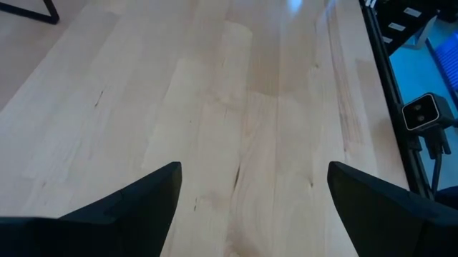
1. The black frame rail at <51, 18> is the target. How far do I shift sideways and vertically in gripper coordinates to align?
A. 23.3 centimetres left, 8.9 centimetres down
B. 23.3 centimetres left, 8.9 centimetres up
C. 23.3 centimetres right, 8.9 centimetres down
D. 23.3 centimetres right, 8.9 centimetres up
B
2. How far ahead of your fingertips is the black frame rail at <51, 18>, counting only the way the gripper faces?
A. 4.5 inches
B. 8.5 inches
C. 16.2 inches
B
